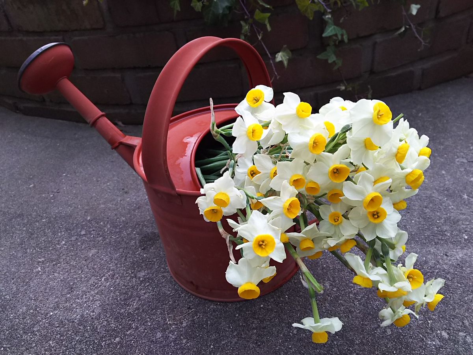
(1) Set the gripper width for the watering can handle near <170, 96>: how wide is it?
Solution: 14.2 centimetres
(2) Set the gripper width for the white narcissus flower near <261, 238>: how wide is it?
Solution: 4.0 centimetres
(3) Set the gripper width for the bouquet of narcissus near <324, 187>: how wide is it?
Solution: 24.2 centimetres
(4) Roughly how far is the watering can handle near <170, 96> from the red brick near <123, 50> in the actual scene?
Solution: 52.5 centimetres
(5) The watering can handle near <170, 96> or the red brick near <123, 50>: which one is nearer the camera?
Solution: the watering can handle
